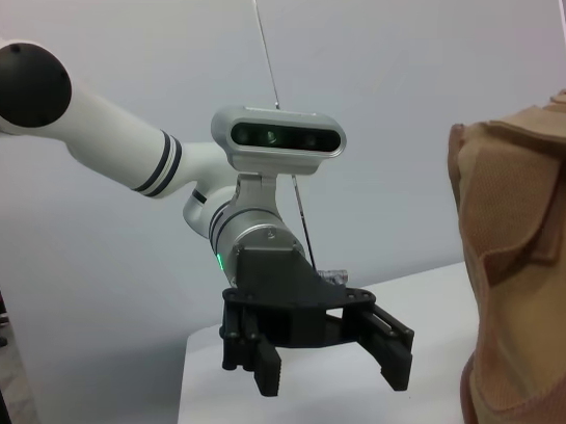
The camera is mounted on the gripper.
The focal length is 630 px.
i need the depth for the bag at x=535, y=274
Answer in a sentence.
=> In this image, the depth of the bag at x=535, y=274 is roughly 39.1 cm.
i need the depth for point x=278, y=423
Answer in a sentence.
=> In this image, the depth of point x=278, y=423 is roughly 51.4 cm.
i need the depth for point x=88, y=50
Answer in a sentence.
=> In this image, the depth of point x=88, y=50 is roughly 80.4 cm.
i need the depth for point x=234, y=342
Answer in a sentence.
=> In this image, the depth of point x=234, y=342 is roughly 37.8 cm.
i need the depth for point x=68, y=42
Answer in a sentence.
=> In this image, the depth of point x=68, y=42 is roughly 80.0 cm.
i need the depth for point x=481, y=141
Answer in a sentence.
=> In this image, the depth of point x=481, y=141 is roughly 40.2 cm.
